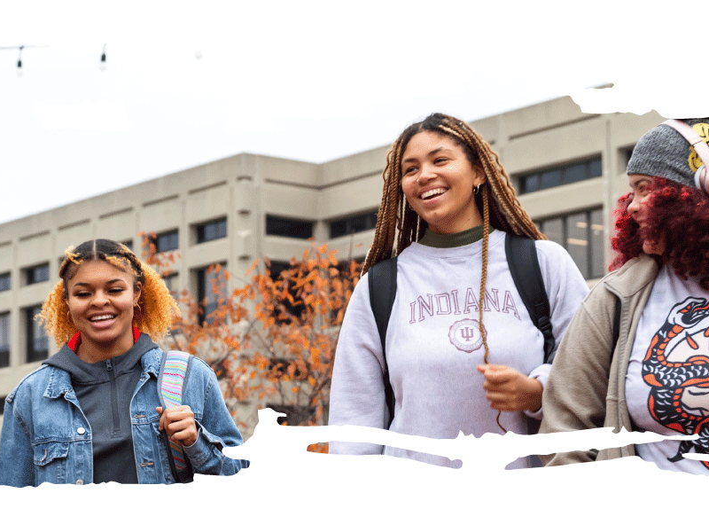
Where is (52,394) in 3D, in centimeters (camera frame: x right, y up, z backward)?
(-86, -37, -410)

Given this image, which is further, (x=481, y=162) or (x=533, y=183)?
(x=533, y=183)

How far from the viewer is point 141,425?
157 inches

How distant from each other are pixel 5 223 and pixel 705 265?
43.6 m

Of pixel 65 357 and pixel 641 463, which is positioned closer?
pixel 641 463

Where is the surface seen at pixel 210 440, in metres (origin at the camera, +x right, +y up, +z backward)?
(-0.40, -0.48, -3.95)

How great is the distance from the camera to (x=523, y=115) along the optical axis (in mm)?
31178

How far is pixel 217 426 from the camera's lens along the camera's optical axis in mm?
4080

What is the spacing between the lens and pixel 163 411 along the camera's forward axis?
157 inches

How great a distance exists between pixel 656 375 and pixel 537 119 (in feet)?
93.0

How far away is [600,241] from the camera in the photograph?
101 ft

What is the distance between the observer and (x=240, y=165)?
3736cm

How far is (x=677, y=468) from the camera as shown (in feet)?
10.3

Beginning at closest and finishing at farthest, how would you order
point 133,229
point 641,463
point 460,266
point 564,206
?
1. point 641,463
2. point 460,266
3. point 564,206
4. point 133,229

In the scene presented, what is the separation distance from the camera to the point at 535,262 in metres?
3.88

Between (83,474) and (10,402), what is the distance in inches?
15.0

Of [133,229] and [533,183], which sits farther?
[133,229]

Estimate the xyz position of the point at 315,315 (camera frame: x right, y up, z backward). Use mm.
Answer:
(-551, -690, -19872)

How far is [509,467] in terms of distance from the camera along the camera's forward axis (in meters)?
3.50

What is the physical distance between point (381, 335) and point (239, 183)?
112 ft

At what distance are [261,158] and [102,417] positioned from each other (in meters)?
32.9

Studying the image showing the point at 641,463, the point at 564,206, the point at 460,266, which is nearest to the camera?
the point at 641,463

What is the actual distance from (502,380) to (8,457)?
1523 millimetres
